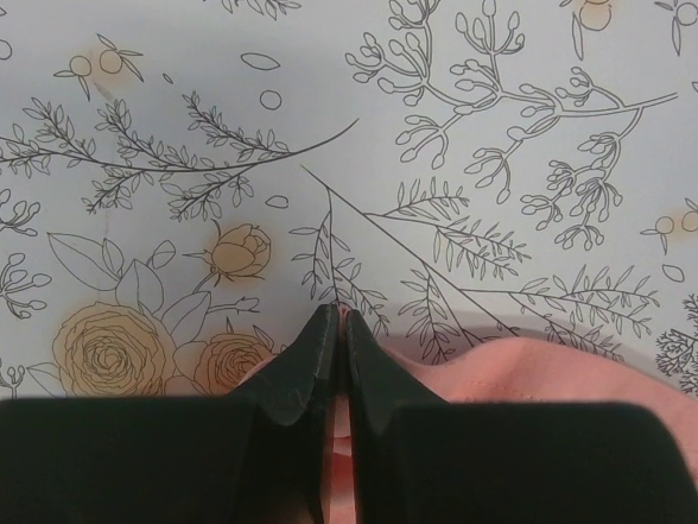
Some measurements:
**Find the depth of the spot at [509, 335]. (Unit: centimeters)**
15.6

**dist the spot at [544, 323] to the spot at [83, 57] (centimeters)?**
16.5

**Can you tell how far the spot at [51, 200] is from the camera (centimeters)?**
14.1

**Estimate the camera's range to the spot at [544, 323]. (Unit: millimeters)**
156

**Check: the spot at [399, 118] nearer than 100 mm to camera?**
no

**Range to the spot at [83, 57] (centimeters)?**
13.4

